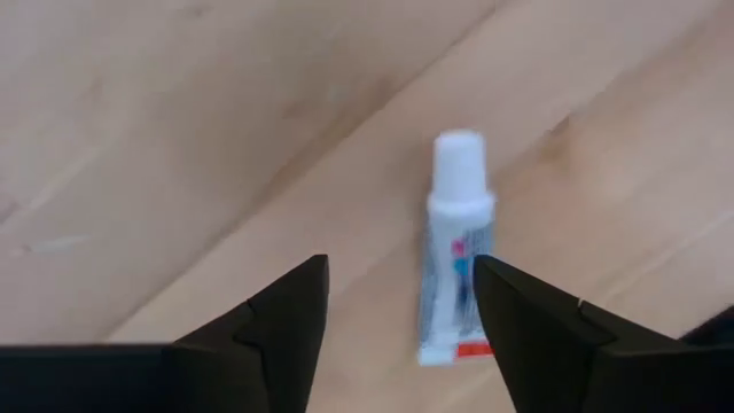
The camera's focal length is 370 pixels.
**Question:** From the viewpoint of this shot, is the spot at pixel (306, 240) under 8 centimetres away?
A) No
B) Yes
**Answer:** A

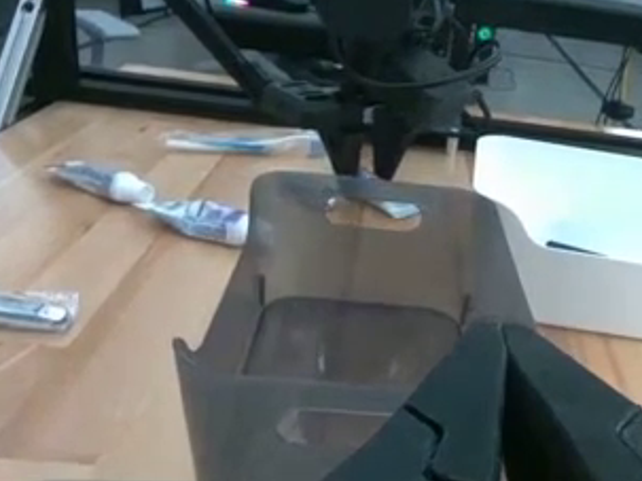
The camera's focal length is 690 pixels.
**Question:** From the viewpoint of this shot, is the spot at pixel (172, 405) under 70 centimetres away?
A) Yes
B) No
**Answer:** A

